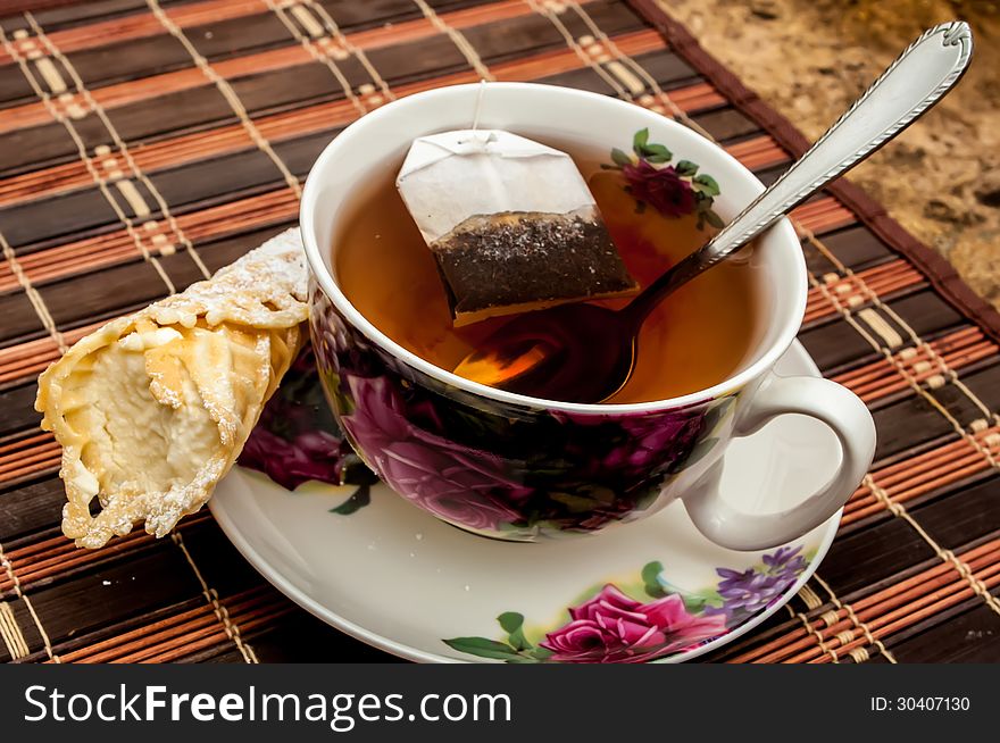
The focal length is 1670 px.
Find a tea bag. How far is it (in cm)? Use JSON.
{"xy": [509, 223], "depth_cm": 37.4}
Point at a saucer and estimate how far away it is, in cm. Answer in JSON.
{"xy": [536, 583], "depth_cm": 35.2}
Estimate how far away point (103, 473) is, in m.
0.340
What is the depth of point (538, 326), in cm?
37.1
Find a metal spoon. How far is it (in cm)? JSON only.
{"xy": [614, 335], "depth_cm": 37.5}
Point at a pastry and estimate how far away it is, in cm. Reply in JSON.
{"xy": [172, 393], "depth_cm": 33.2}
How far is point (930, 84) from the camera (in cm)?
33.8
